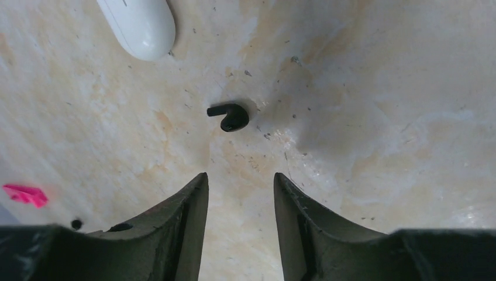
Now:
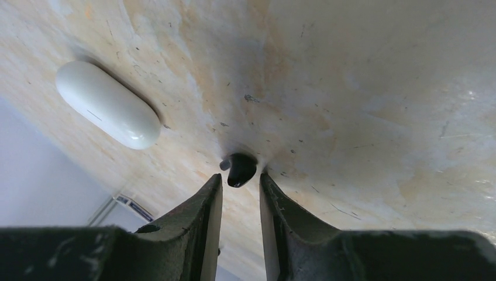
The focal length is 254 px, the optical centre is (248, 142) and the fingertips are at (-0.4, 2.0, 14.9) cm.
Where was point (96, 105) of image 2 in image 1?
out of view
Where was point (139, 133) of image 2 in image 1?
[153, 41]
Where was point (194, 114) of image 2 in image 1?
[223, 53]
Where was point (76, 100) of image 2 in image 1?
out of view
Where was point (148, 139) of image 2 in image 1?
[153, 52]
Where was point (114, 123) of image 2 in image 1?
[139, 16]
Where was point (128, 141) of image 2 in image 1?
[136, 44]
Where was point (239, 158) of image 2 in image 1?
[238, 108]
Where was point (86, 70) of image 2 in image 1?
out of view
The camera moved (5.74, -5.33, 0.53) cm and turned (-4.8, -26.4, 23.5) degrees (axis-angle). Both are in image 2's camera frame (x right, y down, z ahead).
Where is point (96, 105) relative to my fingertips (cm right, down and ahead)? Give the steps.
Match in image 1: out of view, so can't triangulate
Depth: about 13.8 cm
Right of the camera = (x - centre x) * depth / focal length = (96 - 248) * 13.8 / 254 = -8.3 cm
Down from the camera = (y - centre y) * depth / focal length = (105 - 142) * 13.8 / 254 = -2.0 cm
From the fingertips = (right, down, depth) - fingertips = (-8.3, -2.0, 13.8) - (-0.4, 2.0, 14.9) = (-7.9, -4.0, -1.1) cm
Would the fingertips close on that exact spot? no
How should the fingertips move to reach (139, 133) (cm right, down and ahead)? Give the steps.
Match in image 1: (153, 41)
Lens distortion: small
With the camera's turn undone = (153, 41) rotated by (4.8, 26.4, -23.5) degrees = (236, 47)
Parallax in x = 236 - 139 = 97 px
Pixels from centre = 236 - 248 = -12 px
Depth = (focal length * move right - pixels from centre * move ahead) / parallax = (254 * 5.74 - (-12) * 0.53) / 97 = (1457.96 - (-6.36)) / 97 = 1464.32 / 97 = 15.1 cm
Right of the camera = (x - centre x) * depth / focal length = (139 - 248) * 15.1 / 254 = -6.5 cm
Down from the camera = (y - centre y) * depth / focal length = (133 - 142) * 15.1 / 254 = -0.5 cm
From the fingertips = (right, down, depth) - fingertips = (-6.5, -0.5, 15.1) - (-0.4, 2.0, 14.9) = (-6.1, -2.5, 0.2) cm
Would the fingertips close on that exact spot? no
